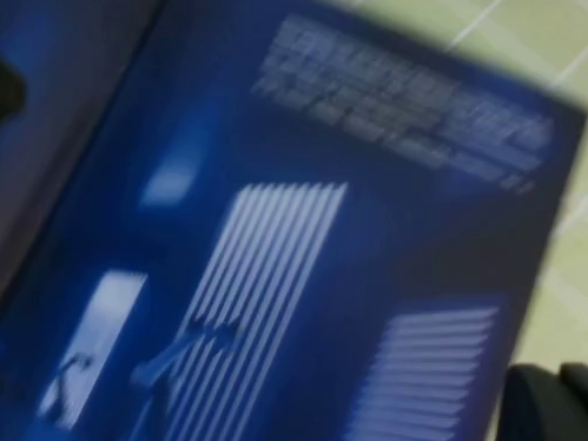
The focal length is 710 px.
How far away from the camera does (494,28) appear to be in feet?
1.153

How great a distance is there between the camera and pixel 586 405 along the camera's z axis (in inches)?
3.97

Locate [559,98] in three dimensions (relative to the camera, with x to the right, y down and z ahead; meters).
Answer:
(0.122, -0.056, 0.338)

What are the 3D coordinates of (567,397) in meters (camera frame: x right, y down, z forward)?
(0.038, 0.025, 0.102)

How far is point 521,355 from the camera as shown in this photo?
311mm

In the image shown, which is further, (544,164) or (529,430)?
(544,164)

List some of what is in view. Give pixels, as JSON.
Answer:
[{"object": "book", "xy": [248, 256]}]

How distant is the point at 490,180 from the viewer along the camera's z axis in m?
0.316

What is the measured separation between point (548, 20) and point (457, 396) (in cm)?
18.9

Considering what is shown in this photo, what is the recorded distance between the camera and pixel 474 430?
0.287 metres

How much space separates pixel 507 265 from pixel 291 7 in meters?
0.150

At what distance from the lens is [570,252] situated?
0.325 metres

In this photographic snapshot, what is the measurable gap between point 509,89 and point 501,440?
238mm

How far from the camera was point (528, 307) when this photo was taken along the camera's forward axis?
30.6 cm

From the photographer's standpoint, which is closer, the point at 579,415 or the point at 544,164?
the point at 579,415

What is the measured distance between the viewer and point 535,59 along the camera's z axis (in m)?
0.349

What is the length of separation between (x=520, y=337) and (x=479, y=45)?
0.141 meters
